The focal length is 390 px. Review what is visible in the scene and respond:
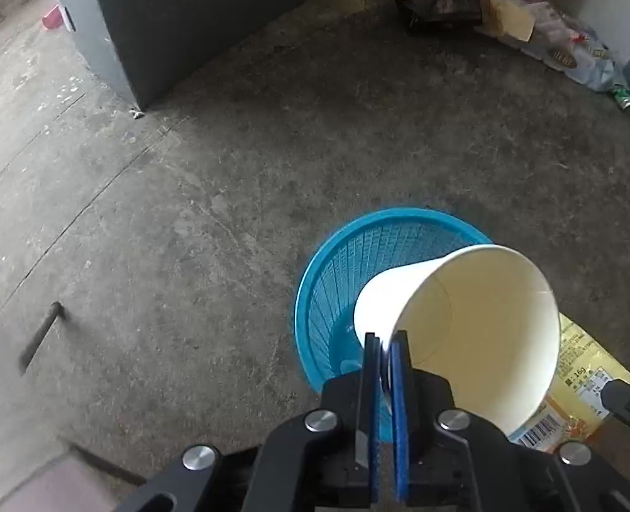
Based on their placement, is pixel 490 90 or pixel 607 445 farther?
pixel 490 90

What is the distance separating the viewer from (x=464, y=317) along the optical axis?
0.15m

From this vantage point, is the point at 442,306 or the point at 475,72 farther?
the point at 475,72

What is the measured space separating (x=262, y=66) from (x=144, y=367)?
2.167 ft

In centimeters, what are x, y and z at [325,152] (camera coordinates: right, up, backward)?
(1.6, 19.1, -70.3)

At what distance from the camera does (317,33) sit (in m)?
0.85

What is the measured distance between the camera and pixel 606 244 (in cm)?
63.4

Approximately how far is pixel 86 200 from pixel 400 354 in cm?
75.2

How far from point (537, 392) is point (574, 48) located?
1059mm

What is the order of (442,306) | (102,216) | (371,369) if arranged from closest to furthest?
(371,369), (442,306), (102,216)

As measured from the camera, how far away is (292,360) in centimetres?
56.2

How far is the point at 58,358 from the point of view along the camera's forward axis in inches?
21.70

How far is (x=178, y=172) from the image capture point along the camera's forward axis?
2.254 feet

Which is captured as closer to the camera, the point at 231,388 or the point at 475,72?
the point at 231,388

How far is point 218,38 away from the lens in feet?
2.53

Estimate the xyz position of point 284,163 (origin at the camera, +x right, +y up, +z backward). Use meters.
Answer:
(-0.058, 0.168, -0.693)

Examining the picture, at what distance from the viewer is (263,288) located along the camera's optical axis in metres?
0.60

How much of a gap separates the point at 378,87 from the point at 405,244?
0.47m

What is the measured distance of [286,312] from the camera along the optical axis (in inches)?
23.22

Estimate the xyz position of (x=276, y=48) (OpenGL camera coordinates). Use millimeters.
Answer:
(-105, 486, -822)

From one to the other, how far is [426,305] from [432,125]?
0.67 m

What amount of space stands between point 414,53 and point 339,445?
0.95 meters

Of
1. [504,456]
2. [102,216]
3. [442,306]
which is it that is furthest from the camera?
[102,216]
